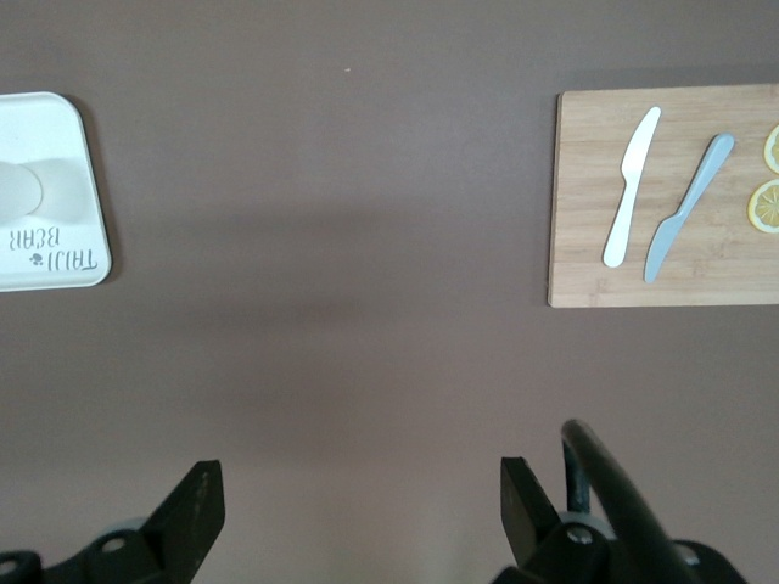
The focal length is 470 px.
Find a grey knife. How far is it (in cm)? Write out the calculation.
Position in the image: (721, 146)
Edge pixels: (644, 274), (727, 134)
Apparent size = sqrt((727 - 644)**2 + (274 - 134)**2) = 163 px
Real size ~ 16.7 cm
Depth = focal length * real size / apparent size = 470 * 16.7 / 163 = 48.2 cm
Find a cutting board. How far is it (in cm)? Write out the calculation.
Position in the image: (721, 260)
Edge pixels: (663, 89), (663, 304)
Apparent size = 304 - 89 = 215 px
Real size ~ 23.6 cm
Depth = focal length * real size / apparent size = 470 * 23.6 / 215 = 51.6 cm
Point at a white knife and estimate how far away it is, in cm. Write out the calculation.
Position in the image: (637, 151)
Edge pixels: (609, 265), (648, 112)
Apparent size = sqrt((648 - 609)**2 + (265 - 112)**2) = 158 px
Real size ~ 16.7 cm
Depth = focal length * real size / apparent size = 470 * 16.7 / 158 = 49.7 cm
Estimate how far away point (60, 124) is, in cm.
52.8
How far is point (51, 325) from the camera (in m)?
0.593
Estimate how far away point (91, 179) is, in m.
0.542
